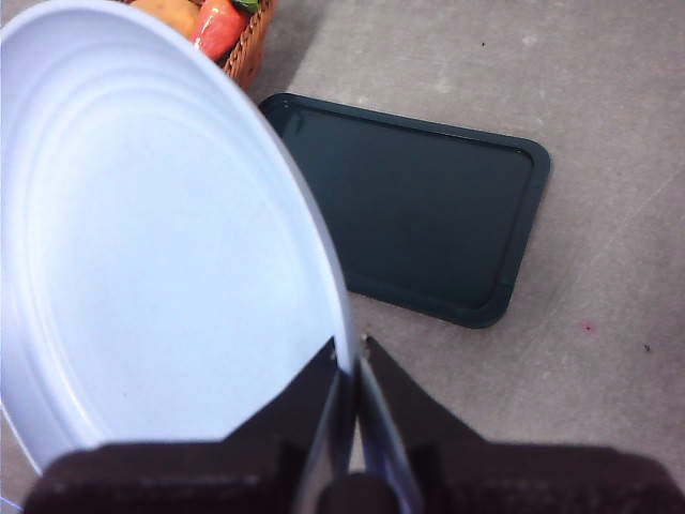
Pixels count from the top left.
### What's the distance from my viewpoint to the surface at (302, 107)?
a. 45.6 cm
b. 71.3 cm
a

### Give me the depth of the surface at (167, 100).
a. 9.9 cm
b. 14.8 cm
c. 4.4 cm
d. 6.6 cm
b

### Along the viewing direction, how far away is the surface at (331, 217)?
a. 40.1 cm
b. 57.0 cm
a

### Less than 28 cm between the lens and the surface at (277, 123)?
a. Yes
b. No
b

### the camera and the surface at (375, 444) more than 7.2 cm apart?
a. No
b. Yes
b

